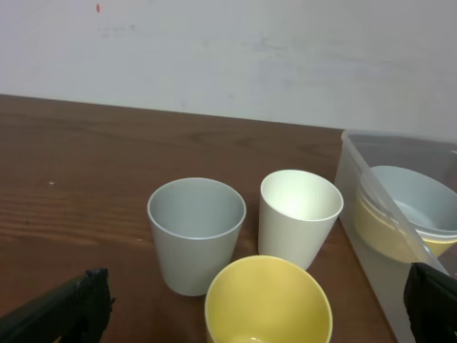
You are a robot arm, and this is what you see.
Prompt: what side of the yellow cup at pixel [267, 305] is the gripper on, horizontally speaking, in this image?
Response: left

Prompt: is the gripper right of the white cup at pixel [195, 205]? Answer yes or no.
Response: Yes.

Prompt: which way does the white cup at pixel [195, 205] move in the image to get to the yellow cup at pixel [267, 305], up or down?
Response: down

